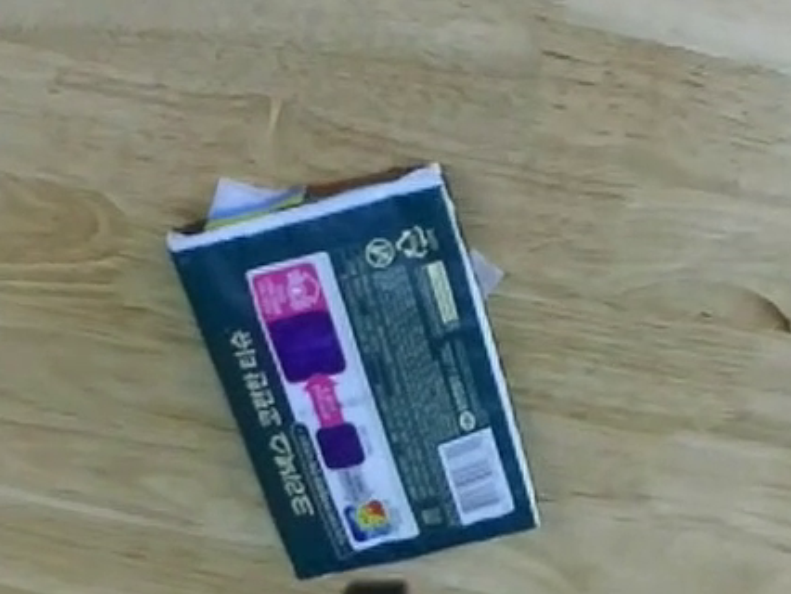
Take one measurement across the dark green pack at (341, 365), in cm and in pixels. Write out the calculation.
Physical size ≈ 11.3 cm
Edge pixels: (223, 394), (492, 330)
Apparent size = √((492 - 223)² + (394 - 330)²) = 277 px
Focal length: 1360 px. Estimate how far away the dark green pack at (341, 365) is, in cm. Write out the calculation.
Distance from the camera = focal length × physical size / apparent size = 1360 × 11.3 / 277 = 55.5 cm
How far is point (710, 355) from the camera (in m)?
0.58
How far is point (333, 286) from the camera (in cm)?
53.4
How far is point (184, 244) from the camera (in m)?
0.53
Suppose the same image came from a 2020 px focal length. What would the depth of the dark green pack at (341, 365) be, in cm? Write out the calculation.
Distance from the camera = focal length × physical size / apparent size = 2020 × 11.3 / 277 = 82.4 cm
